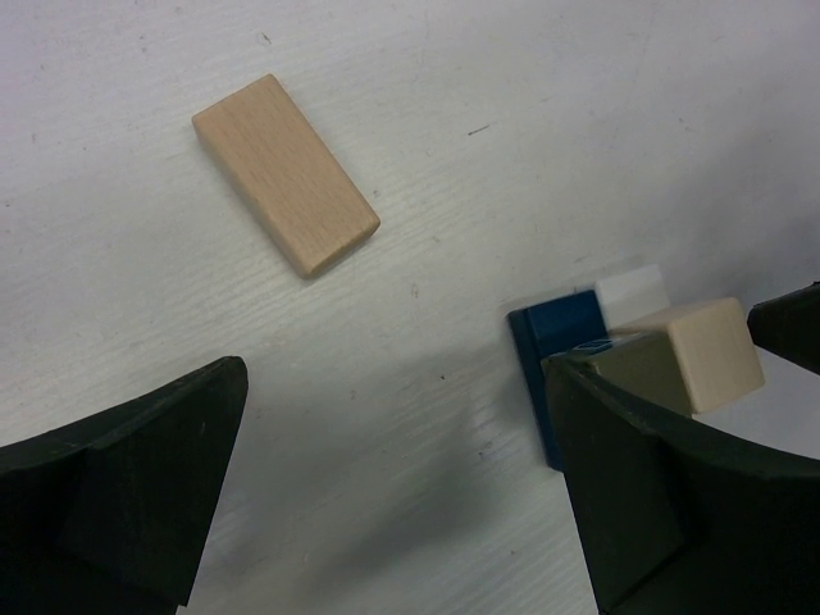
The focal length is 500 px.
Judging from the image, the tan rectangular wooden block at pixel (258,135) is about 6.0 centimetres long.
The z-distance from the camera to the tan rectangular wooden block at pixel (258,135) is 15.3 centimetres.
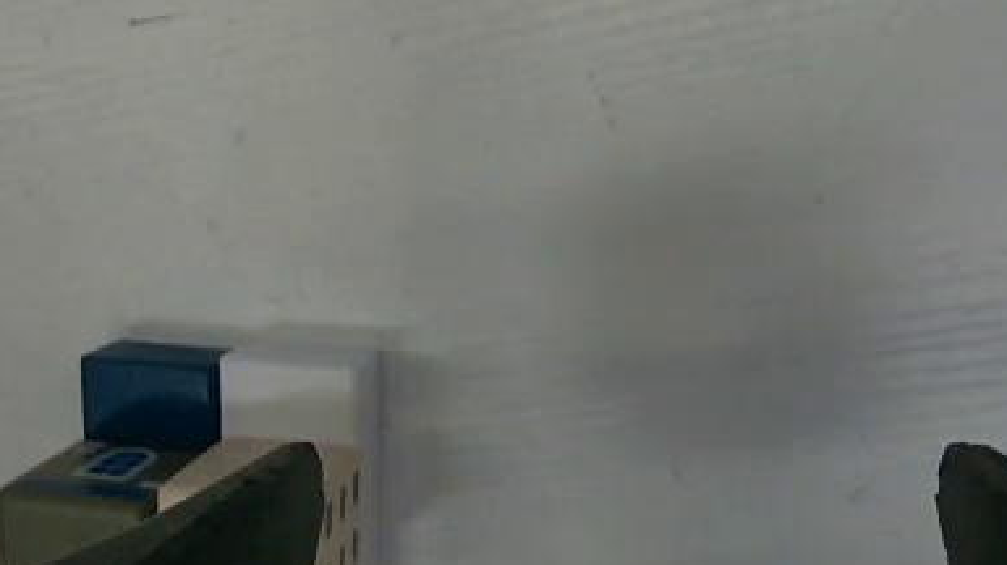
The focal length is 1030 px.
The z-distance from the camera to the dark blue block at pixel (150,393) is 21.2 centimetres.
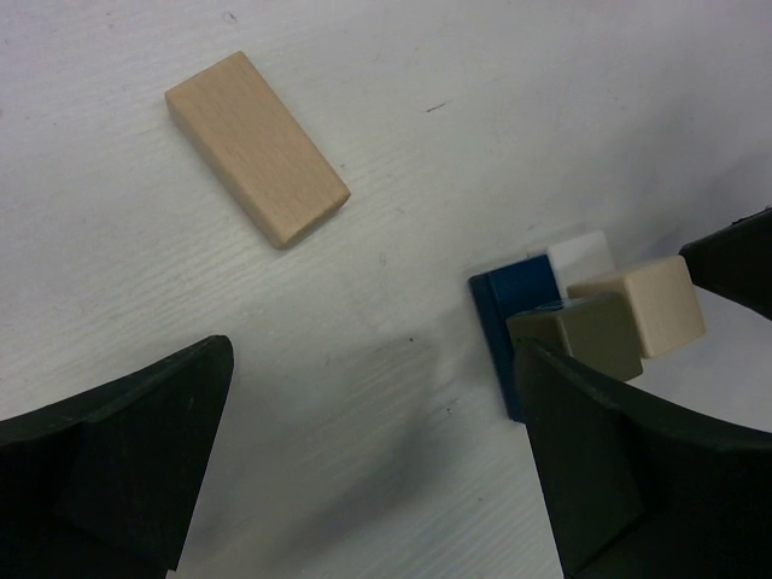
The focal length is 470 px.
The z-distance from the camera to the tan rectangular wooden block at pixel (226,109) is 14.8 centimetres.
